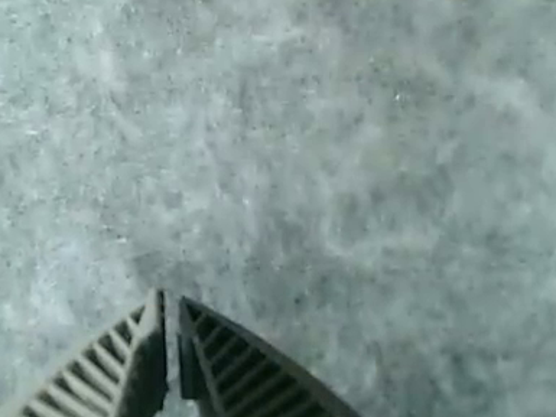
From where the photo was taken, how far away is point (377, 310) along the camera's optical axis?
14.0 centimetres

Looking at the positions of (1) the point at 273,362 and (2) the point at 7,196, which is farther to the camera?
(2) the point at 7,196

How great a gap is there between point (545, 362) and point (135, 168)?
0.098 m

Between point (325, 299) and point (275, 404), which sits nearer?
point (275, 404)

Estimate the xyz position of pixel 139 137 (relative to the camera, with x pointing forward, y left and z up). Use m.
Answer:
(0.152, 0.033, 0.017)

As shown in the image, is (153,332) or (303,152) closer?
(153,332)

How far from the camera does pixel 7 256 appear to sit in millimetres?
143

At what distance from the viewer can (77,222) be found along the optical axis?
145 millimetres

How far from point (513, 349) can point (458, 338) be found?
0.011 meters

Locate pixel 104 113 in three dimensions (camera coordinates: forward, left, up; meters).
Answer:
(0.154, 0.041, 0.023)

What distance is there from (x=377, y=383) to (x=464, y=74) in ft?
0.242

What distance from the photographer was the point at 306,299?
141 millimetres

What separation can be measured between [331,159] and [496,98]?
4.0 centimetres

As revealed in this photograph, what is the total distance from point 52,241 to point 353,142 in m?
0.072

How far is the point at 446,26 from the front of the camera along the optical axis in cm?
15.9

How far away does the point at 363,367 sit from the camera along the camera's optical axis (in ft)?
0.449

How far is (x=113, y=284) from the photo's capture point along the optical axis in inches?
5.56

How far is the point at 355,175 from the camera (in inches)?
5.87

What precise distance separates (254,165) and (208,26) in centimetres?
3.8

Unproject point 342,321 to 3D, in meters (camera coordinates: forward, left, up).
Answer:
(0.140, -0.014, -0.024)

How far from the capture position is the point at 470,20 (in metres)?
0.160
